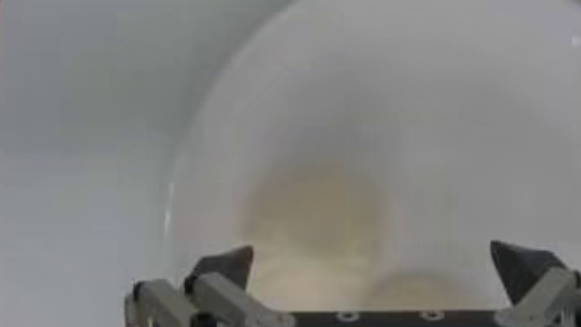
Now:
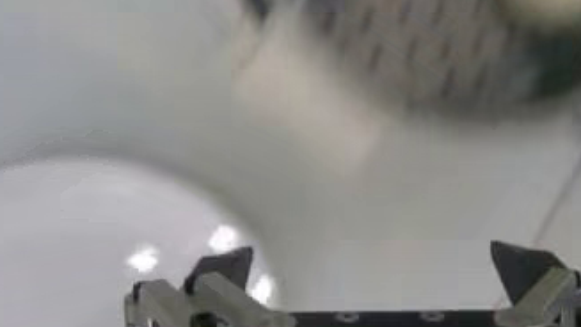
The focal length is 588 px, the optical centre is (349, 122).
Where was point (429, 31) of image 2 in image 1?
out of view
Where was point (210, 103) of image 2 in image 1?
out of view
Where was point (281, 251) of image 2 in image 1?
out of view
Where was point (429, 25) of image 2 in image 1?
out of view
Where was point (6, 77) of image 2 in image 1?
out of view
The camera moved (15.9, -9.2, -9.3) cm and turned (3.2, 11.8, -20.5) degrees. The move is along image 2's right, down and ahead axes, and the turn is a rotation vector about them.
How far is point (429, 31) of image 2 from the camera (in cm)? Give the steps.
In image 1: out of view, so can't triangulate
Depth ~ 36.6 cm
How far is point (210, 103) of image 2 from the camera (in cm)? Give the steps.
In image 1: out of view, so can't triangulate
Depth ~ 46.5 cm
